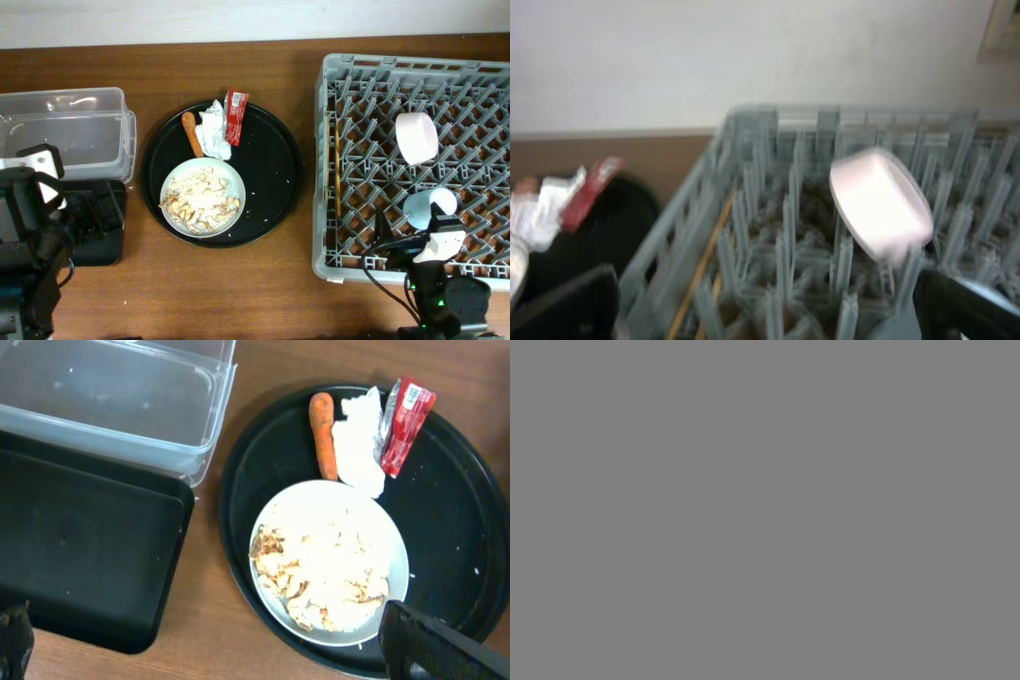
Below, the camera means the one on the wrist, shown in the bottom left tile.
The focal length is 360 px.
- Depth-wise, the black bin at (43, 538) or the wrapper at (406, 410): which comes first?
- The black bin
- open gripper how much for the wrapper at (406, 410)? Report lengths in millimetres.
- 48 millimetres
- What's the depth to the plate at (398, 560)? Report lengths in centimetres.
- 41.9 centimetres
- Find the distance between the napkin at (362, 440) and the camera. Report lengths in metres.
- 0.464 metres
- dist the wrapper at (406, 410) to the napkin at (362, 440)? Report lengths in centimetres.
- 7.7 centimetres
